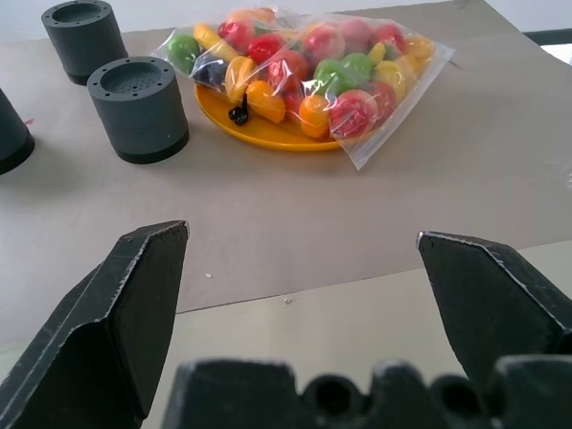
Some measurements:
Now determine: point column 379, row 138 or point column 280, row 312, which is farther from the camera?
Point column 379, row 138.
How far from the camera would you say the yellow plate at column 263, row 132 is? [cm] A rough figure will do.
33 centimetres.
Tell me how far into the scene point column 159, row 92 sits, measured from the camera. [cm] A rough figure will do.
28 centimetres.
What's the depth of point column 465, row 173 in this frame? [cm] A rough figure will do.
30 centimetres.
What is the depth value of point column 527, row 353? [cm] A rough figure will do.
6 centimetres.
